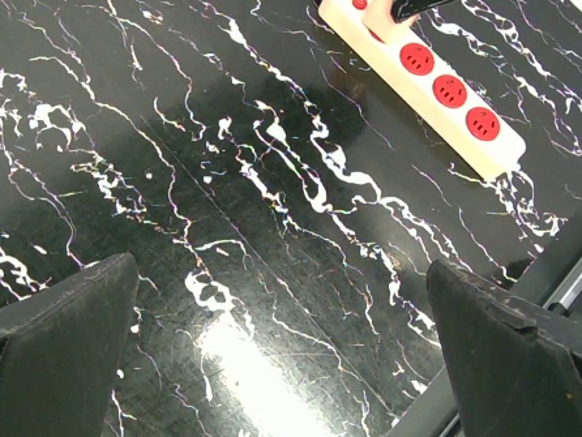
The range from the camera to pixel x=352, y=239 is 0.454 m.
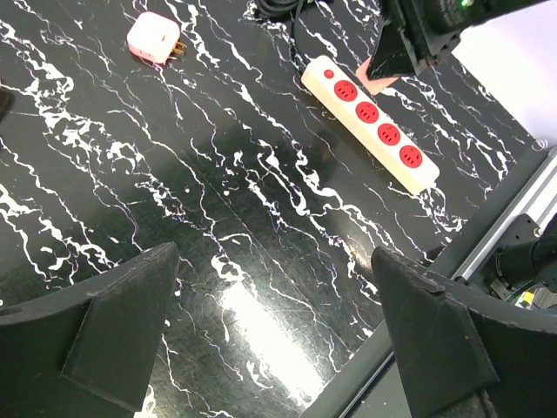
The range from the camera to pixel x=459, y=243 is 0.503 m.
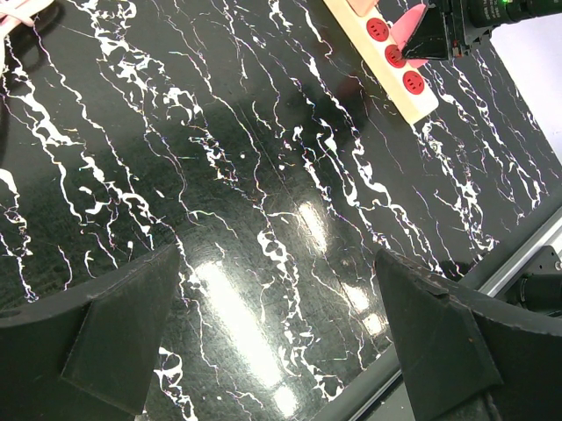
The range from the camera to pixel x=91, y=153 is 0.339 m.
